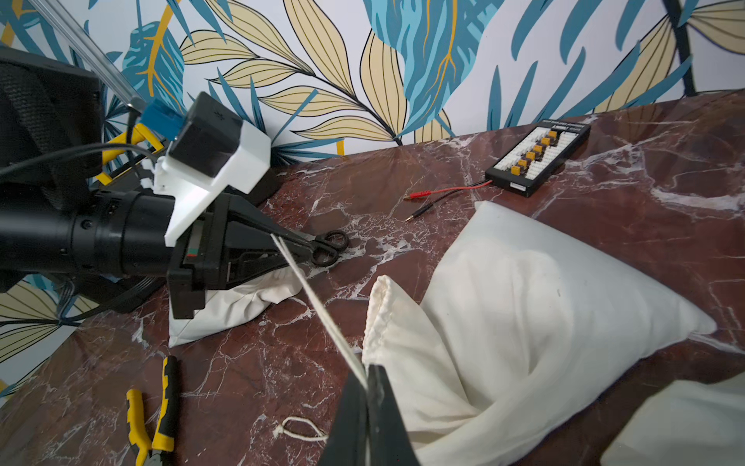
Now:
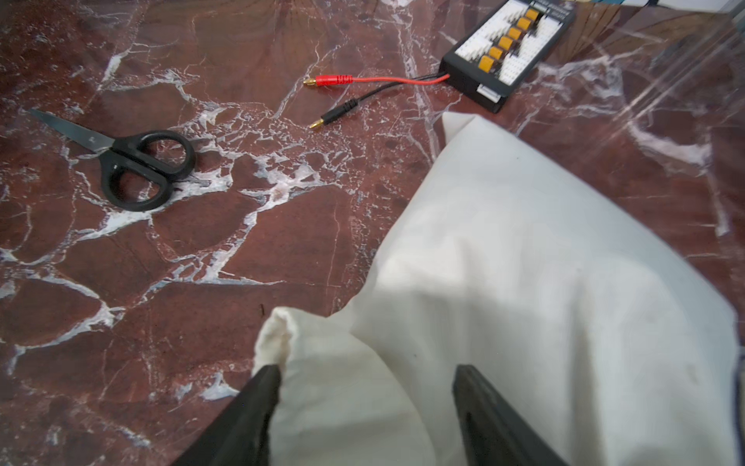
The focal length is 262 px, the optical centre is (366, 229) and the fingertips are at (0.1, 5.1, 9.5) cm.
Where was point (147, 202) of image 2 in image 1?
[327, 263]
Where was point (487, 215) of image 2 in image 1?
[478, 243]
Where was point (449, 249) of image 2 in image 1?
[459, 262]
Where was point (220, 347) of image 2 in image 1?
[356, 329]
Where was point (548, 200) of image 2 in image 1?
[508, 234]
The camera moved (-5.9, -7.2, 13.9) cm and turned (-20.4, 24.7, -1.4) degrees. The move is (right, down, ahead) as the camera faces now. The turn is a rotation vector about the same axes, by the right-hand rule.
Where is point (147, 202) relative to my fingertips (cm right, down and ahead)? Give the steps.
Same point in image 1: (327, 263)
Lens distortion: small
Without the rotation = (327, 263) rotated by (20.4, -24.7, 1.4) degrees = (191, 162)
Parallax in x = 191 - 147 = 44 px
Pixels from centre = 191 - 366 = -175 px
Depth = (focal length * move right - pixels from centre * move ahead) / parallax = (262 * (-5.9) - (-175) * 13.9) / 44 = (-1545.8 - (-2432.5)) / 44 = 886.7 / 44 = 20.2 cm
Right of the camera ~ -17.0 cm
Down from the camera ~ -1.9 cm
From the fingertips = (right, down, depth) - fingertips = (-17.0, -1.9, 20.2) - (0.1, 5.1, 9.5) = (-17.1, -7.0, 10.7) cm
Between the fingers? no
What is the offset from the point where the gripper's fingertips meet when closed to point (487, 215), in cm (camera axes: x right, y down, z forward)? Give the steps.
Same point in image 1: (478, 243)
Lens distortion: small
Without the rotation = (478, 243) rotated by (20.4, -24.7, 1.4) degrees = (361, 150)
Parallax in x = 361 - 487 = -126 px
Pixels from centre = 361 - 366 = -5 px
Depth = (focal length * move right - pixels from centre * move ahead) / parallax = (262 * (-5.9) - (-5) * 13.9) / (-126) = (-1545.8 - (-69.5)) / (-126) = -1476.3 / (-126) = 11.7 cm
Right of the camera = (x - centre x) * depth / focal length = (487 - 366) * 11.7 / 262 = 5.4 cm
Down from the camera = (y - centre y) * depth / focal length = (215 - 229) * 11.7 / 262 = -0.6 cm
From the fingertips = (right, down, depth) - fingertips = (5.4, -0.6, 11.7) - (0.1, 5.1, 9.5) = (5.3, -5.7, 2.2) cm
Between the fingers? no
